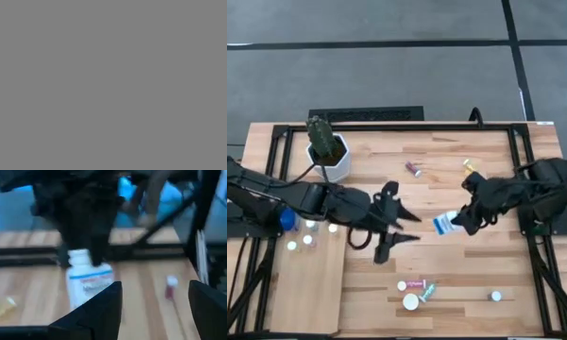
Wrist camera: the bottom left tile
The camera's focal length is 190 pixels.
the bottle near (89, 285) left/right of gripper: Left
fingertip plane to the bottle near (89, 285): 3.4 inches
